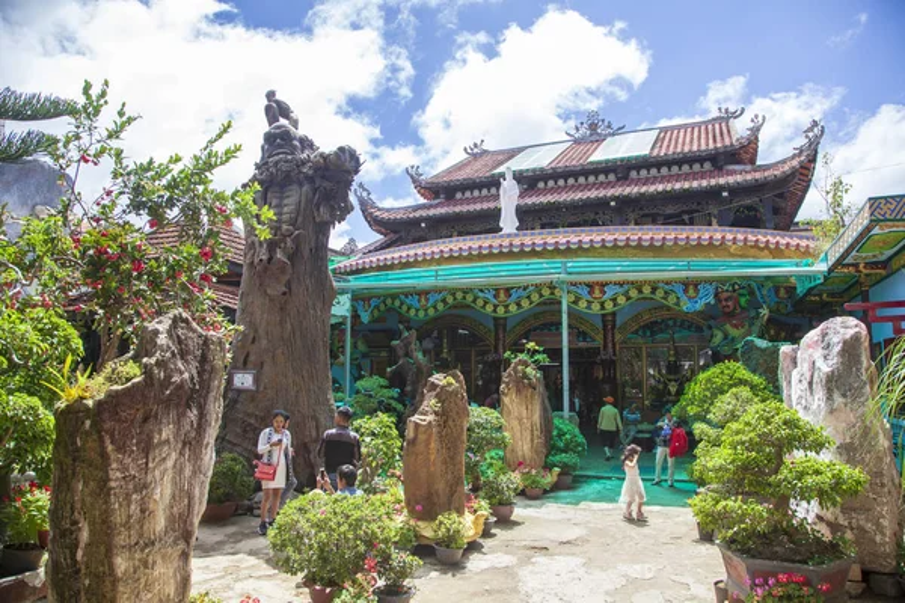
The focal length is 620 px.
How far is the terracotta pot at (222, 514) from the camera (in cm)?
637.5
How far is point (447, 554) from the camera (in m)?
5.324
